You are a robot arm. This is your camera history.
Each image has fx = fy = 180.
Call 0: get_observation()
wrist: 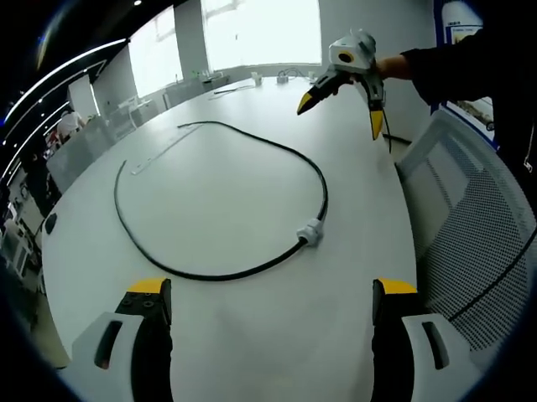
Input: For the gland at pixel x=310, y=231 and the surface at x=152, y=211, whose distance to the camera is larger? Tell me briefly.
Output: It would be the surface at x=152, y=211.
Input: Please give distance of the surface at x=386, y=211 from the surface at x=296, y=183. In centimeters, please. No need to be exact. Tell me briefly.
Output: About 15 cm.
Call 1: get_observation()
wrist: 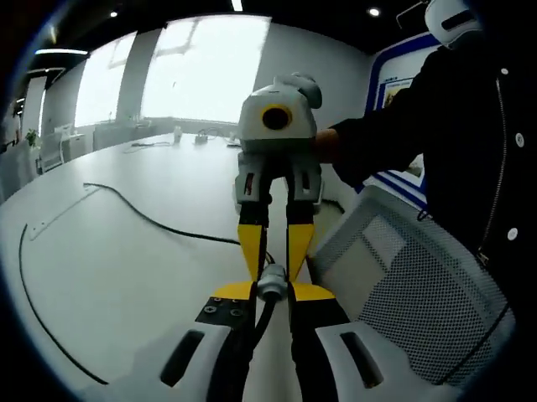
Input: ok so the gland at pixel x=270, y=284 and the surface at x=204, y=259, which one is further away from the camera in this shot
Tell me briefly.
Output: That would be the surface at x=204, y=259.
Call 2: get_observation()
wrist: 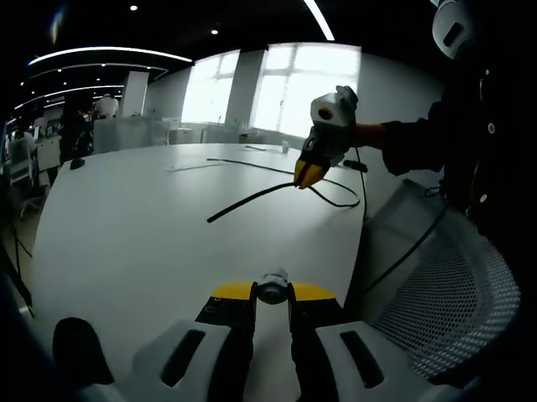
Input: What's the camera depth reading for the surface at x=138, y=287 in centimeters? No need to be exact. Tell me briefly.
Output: It's 14 cm away.
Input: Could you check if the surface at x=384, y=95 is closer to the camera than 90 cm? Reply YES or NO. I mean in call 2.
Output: NO
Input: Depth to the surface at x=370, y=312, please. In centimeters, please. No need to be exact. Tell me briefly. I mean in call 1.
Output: I'd estimate 16 cm.
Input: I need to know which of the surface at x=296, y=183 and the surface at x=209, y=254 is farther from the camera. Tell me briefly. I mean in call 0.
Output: My answer is the surface at x=296, y=183.
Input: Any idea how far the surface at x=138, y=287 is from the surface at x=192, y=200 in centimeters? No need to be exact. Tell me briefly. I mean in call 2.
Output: Straight line: 25 cm.
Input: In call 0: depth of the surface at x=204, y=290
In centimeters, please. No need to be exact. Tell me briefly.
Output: The surface at x=204, y=290 sits about 17 cm away.
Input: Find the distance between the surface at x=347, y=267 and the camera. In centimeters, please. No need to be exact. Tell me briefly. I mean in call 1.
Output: The camera is 24 cm from the surface at x=347, y=267.
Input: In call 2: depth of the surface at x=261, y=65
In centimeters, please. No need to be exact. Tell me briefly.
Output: Depth: 251 cm.
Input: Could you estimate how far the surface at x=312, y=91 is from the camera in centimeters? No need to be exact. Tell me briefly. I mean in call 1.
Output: 15 cm.
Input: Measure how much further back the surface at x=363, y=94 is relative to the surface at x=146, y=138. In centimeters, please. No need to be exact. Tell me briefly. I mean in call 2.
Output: 98 cm more distance.
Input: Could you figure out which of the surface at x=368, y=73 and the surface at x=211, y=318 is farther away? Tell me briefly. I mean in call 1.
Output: I'd go with the surface at x=368, y=73.
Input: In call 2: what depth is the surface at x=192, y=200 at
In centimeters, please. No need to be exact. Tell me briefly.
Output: The depth is 37 cm.
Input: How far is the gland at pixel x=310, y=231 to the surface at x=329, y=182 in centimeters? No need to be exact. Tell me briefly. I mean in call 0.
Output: About 12 cm apart.
